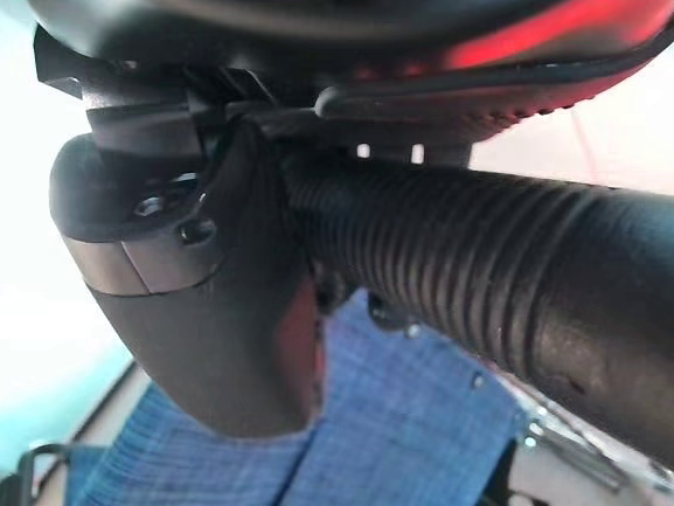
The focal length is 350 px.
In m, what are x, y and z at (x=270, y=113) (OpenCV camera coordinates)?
(-0.013, -0.026, 0.068)

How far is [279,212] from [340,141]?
24mm

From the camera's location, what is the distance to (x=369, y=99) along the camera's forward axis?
2.06 inches

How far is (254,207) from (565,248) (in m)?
0.049

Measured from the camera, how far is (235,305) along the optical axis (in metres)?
0.063

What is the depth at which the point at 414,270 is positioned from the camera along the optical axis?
62 millimetres

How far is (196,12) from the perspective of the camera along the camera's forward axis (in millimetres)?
42

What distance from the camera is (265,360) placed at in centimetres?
7.1

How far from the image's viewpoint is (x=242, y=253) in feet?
0.199

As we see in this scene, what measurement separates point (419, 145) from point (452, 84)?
0.107ft

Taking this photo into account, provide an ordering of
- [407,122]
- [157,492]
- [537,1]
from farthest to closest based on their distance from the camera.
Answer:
[157,492] → [407,122] → [537,1]

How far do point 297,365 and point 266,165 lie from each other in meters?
0.044

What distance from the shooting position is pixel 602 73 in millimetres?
51

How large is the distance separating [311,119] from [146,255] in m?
0.040

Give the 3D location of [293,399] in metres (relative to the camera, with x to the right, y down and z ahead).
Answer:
(-0.010, 0.033, 0.080)

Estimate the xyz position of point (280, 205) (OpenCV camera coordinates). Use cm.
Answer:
(-1.1, -1.0, 7.1)

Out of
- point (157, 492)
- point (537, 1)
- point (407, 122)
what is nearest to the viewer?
point (537, 1)

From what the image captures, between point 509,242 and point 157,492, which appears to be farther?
point 157,492

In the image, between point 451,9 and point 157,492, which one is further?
point 157,492

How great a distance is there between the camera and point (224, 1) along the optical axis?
4.1 centimetres

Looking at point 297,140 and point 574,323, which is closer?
point 574,323

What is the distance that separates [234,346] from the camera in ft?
0.218
